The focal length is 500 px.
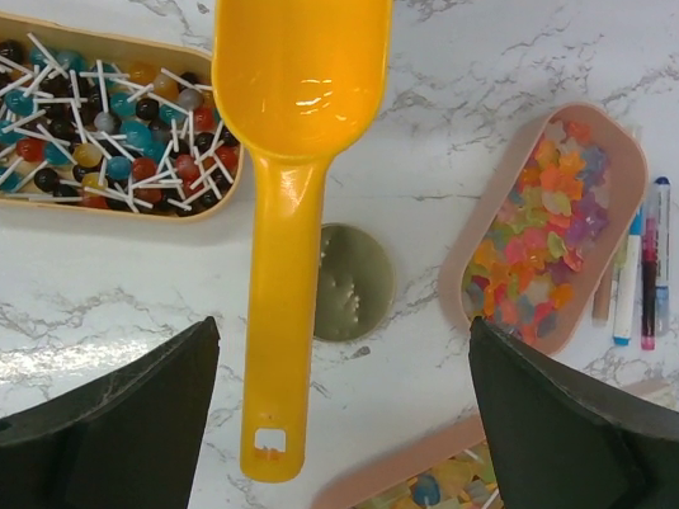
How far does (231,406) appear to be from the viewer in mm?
338

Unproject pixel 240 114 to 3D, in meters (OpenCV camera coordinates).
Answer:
(-0.033, -0.047, 0.169)

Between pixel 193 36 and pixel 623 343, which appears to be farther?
pixel 623 343

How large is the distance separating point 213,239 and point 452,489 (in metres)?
0.25

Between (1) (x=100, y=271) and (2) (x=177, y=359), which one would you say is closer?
(2) (x=177, y=359)

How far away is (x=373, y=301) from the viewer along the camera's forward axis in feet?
1.16

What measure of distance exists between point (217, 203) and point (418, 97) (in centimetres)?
16.9

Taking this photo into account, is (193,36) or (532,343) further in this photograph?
(532,343)

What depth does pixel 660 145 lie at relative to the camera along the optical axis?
0.42m

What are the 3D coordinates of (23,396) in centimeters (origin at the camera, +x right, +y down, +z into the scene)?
(-19.8, 8.9, 30.9)

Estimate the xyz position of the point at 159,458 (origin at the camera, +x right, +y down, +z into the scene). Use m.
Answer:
(-0.038, 0.043, 0.103)

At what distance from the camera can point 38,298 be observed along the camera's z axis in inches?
12.29

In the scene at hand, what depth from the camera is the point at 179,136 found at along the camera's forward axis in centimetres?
31.9

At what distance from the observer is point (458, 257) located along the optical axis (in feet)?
1.16

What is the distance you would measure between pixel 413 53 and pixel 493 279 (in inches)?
7.01

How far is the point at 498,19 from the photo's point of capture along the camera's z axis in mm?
389

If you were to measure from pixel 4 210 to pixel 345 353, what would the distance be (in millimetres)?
239

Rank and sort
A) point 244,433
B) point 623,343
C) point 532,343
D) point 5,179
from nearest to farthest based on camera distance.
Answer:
point 244,433 → point 5,179 → point 532,343 → point 623,343

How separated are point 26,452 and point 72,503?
14 millimetres

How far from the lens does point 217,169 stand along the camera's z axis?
0.32 meters

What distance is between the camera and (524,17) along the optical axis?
15.53 inches

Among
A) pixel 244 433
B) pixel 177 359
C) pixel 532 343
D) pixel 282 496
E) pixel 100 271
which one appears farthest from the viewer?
pixel 532 343
